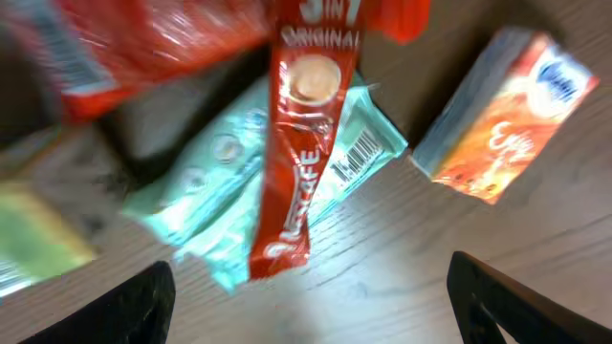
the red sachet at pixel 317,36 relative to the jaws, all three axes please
Right by 5 millimeters; up by 69 millimeters; forward by 33 millimeters
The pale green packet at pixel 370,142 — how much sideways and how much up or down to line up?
Right by 31 millimeters; up by 22 millimeters
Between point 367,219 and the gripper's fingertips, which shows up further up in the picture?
Point 367,219
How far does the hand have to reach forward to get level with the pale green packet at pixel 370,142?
66 millimeters
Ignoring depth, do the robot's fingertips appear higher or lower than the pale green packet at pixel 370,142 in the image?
Lower
